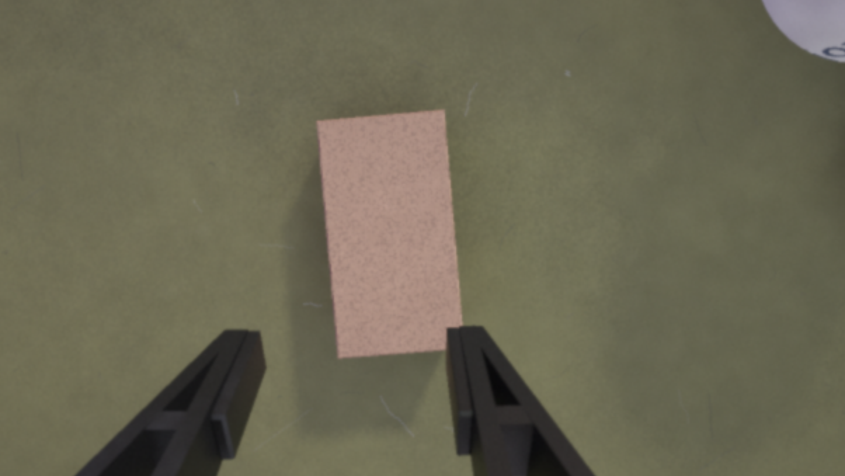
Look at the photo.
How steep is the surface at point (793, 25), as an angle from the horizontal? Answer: 89 deg.
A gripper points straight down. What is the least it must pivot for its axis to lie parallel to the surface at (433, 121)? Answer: 90 deg.
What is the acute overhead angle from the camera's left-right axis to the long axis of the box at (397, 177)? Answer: 85 deg.
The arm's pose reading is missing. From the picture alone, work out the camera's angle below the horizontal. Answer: 83 deg.
